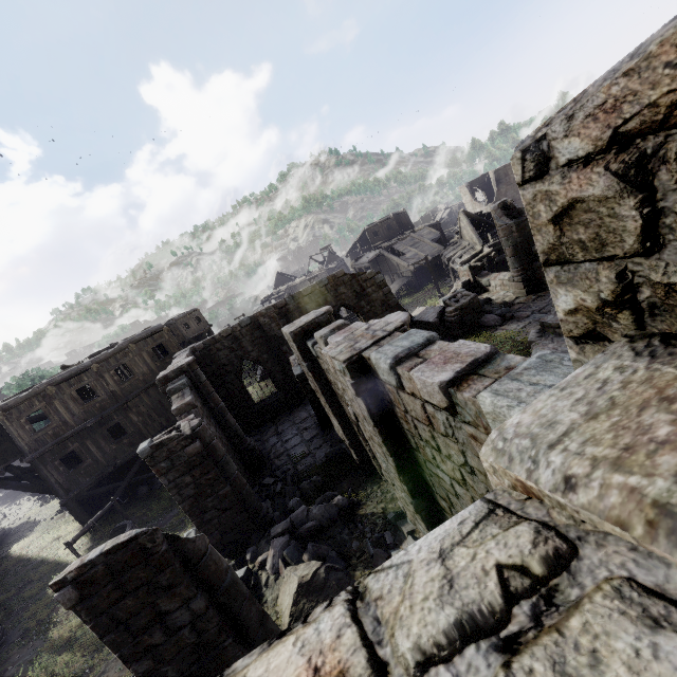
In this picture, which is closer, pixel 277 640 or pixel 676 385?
pixel 277 640

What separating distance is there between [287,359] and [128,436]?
413 inches

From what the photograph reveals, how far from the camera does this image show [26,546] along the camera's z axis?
64.5 feet

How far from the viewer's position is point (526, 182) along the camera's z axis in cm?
123

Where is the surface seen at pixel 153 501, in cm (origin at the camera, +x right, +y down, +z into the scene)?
(-994, 880, 1823)

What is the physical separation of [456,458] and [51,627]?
14.7 m

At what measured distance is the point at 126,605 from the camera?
486 cm

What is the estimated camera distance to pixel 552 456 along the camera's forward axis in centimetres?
86

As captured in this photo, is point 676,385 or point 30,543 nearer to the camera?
point 676,385

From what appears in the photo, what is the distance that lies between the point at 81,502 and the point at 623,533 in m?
26.6

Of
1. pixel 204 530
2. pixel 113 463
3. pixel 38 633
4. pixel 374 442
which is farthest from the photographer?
pixel 113 463

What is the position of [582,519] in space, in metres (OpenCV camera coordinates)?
(0.55, 0.41, 0.77)

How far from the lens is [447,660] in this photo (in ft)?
1.98

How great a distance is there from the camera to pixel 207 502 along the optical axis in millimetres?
9672

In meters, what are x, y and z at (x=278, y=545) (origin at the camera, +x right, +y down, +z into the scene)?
(-1.53, 5.30, 8.68)

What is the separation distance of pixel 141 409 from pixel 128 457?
2.76m

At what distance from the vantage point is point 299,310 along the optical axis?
2033 cm

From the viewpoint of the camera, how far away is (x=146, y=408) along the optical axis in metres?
20.8

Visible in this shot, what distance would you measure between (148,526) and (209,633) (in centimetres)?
1414

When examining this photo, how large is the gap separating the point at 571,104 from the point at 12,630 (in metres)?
19.7

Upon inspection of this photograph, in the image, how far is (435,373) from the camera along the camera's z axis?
364 cm

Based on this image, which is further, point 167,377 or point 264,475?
point 264,475

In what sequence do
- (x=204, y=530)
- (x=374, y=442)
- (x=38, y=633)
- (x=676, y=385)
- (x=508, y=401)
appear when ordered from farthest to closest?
(x=38, y=633)
(x=204, y=530)
(x=374, y=442)
(x=508, y=401)
(x=676, y=385)
